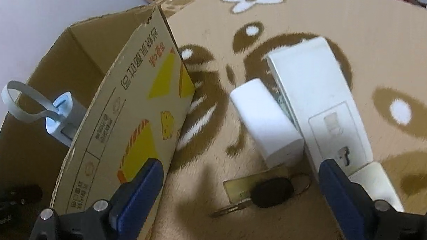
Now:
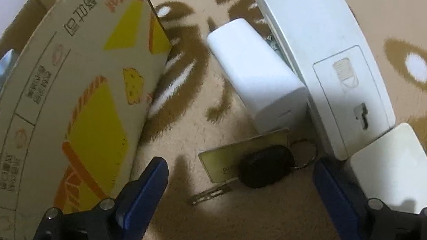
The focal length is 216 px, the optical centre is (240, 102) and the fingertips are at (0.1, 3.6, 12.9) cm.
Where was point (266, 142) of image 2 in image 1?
[273, 175]
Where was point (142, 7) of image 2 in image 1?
[175, 59]
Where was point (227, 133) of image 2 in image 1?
[242, 166]
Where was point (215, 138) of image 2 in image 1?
[232, 169]
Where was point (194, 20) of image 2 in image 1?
[214, 67]
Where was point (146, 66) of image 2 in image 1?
[176, 108]
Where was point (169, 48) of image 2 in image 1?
[193, 91]
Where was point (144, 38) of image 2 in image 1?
[175, 85]
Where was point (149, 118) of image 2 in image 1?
[177, 150]
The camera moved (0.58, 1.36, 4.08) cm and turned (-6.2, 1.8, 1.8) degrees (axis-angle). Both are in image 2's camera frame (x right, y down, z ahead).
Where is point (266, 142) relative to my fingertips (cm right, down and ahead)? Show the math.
Same point in image 1: (273, 175)
Lens distortion: small
Without the rotation = (273, 175) rotated by (6.2, -1.8, -1.8) degrees = (267, 149)
Parallax in y = 149 - 142 = 7 px, too small to triangulate
Depth ≈ 10.9 cm
Right of the camera = (x - centre x) · depth / focal length = (266 - 240) · 10.9 / 216 = 1.3 cm
Down from the camera = (y - centre y) · depth / focal length = (142 - 102) · 10.9 / 216 = 2.0 cm
Offset = (right, down, depth) - fingertips = (1.3, 2.0, 10.9) - (0.1, 3.6, 12.9) = (1.2, -1.6, -2.0) cm
Between the fingers? no
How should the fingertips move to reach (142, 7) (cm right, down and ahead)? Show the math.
Same point in image 1: (175, 59)
Lens distortion: too large to triangulate
Depth ≈ 13.6 cm
Right of the camera ≈ -7.2 cm
Down from the camera ≈ -7.0 cm
Offset = (right, down, depth) - fingertips = (-7.2, -7.0, 13.6) - (0.1, 3.6, 12.9) = (-7.3, -10.6, 0.7) cm
Between the fingers? no
